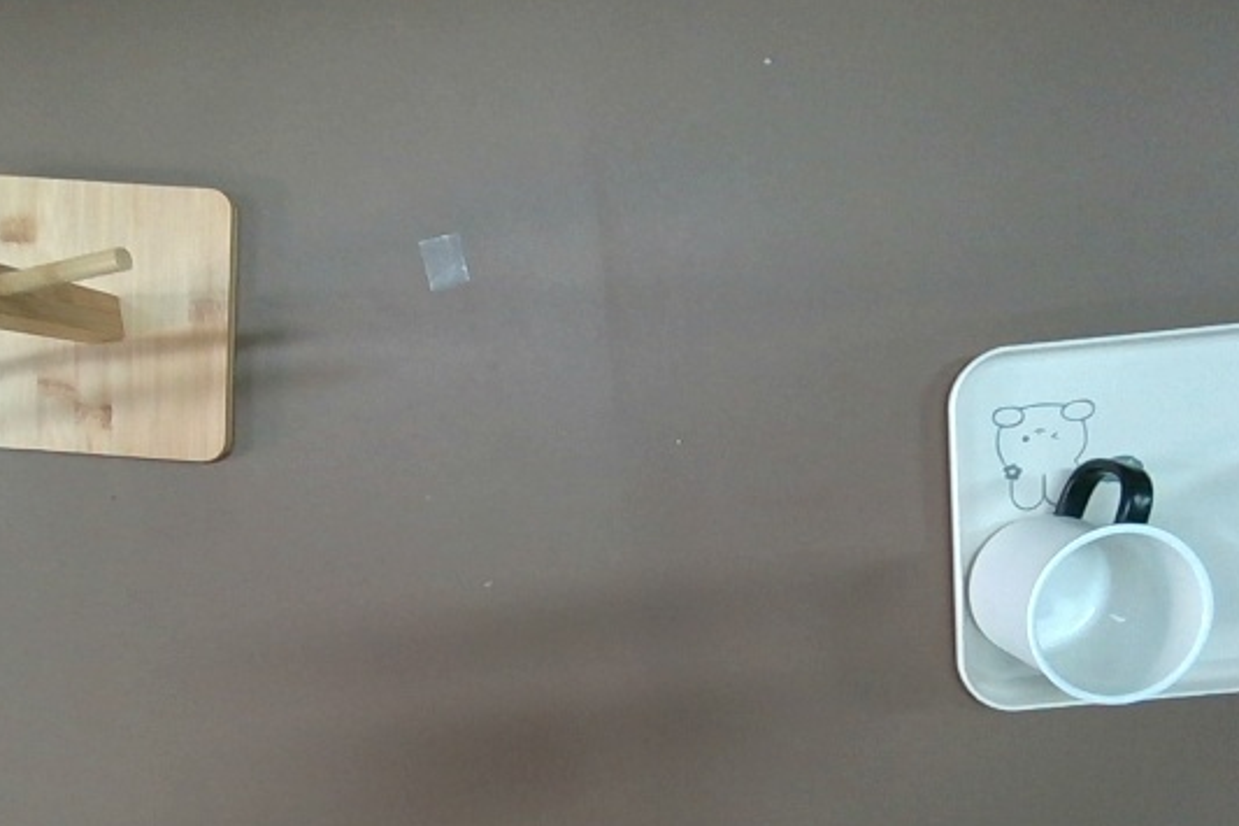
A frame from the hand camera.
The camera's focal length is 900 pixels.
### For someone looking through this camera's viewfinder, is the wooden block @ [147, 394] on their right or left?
left

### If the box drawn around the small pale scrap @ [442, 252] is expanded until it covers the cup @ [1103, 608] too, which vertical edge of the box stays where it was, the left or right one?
left

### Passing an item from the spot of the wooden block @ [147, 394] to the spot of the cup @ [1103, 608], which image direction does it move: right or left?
right

